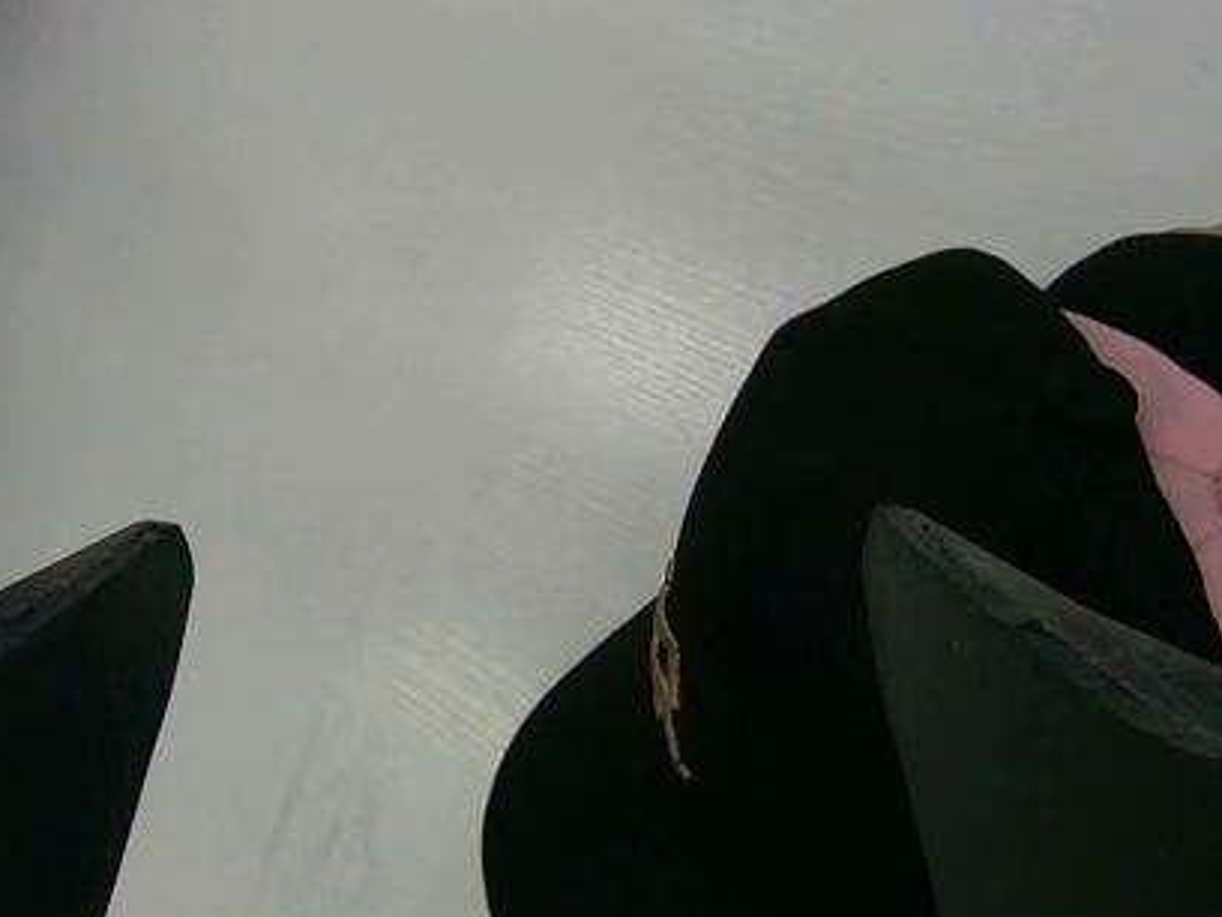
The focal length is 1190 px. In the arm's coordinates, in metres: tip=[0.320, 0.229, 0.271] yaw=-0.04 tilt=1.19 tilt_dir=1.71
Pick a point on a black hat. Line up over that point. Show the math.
Black hat: at (894, 651)
Where the gripper would land: (760, 604)
Error right in the image ≈ 0.043 m
Error up in the image ≈ -0.015 m
Image right, in the arm's axes = (cos(yaw), sin(yaw)) = (cos(-0.04), sin(-0.04)) = (0.999, -0.040)
Image up, in the arm's axes = (-sin(yaw), cos(yaw)) = (0.040, 0.999)
Move = error right × image right + error up × image up = 0.043 × (0.999, -0.040) + (-0.015) × (0.040, 0.999) = (0.042, -0.017) m
New position = tip + move = (0.320, 0.229) + (0.042, -0.017) = (0.362, 0.212) m
Length of the move = √(0.042² + (-0.017)²) = 0.045 m
Lined up before moving (within 0.02 m)? 0.045 ≥ 0.02, so no
